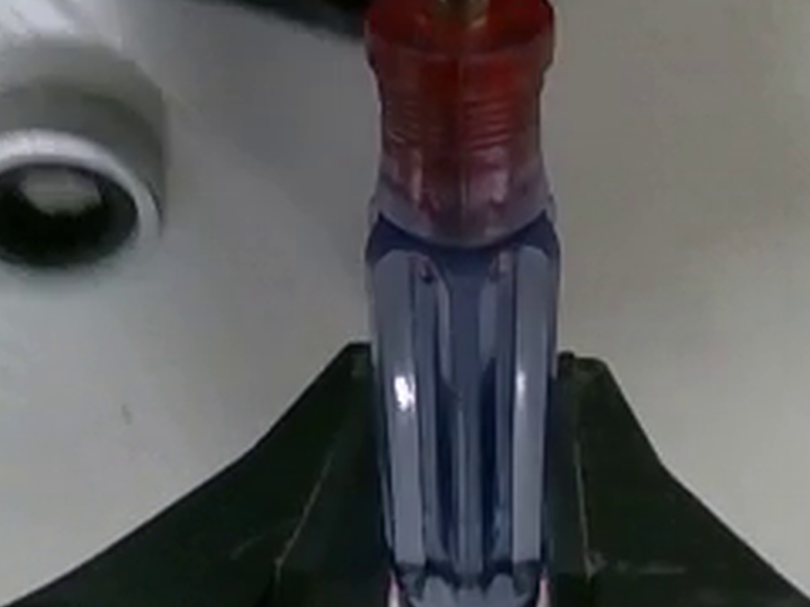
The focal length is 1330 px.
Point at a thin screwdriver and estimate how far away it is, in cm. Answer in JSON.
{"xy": [457, 38], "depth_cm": 10.2}
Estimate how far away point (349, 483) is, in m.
0.104
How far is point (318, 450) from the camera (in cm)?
10.9
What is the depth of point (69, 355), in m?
0.151
